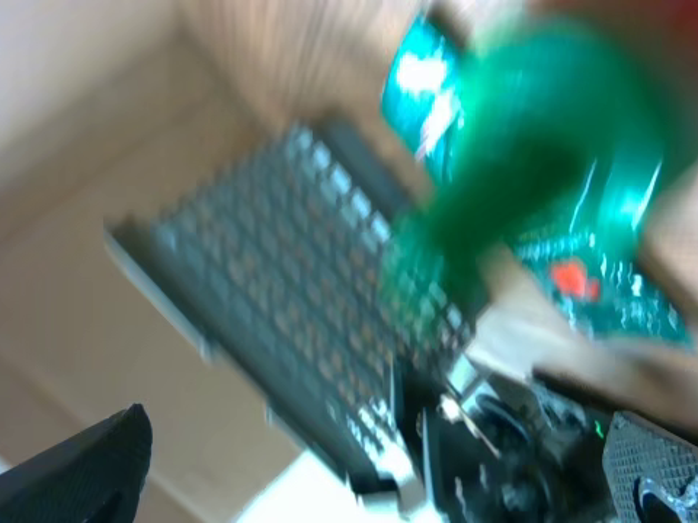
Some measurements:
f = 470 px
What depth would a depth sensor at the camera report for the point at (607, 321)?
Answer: About 0.365 m.
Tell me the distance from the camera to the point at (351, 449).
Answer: About 0.514 m.
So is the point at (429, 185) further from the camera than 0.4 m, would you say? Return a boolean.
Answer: True
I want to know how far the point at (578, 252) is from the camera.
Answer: About 0.328 m.
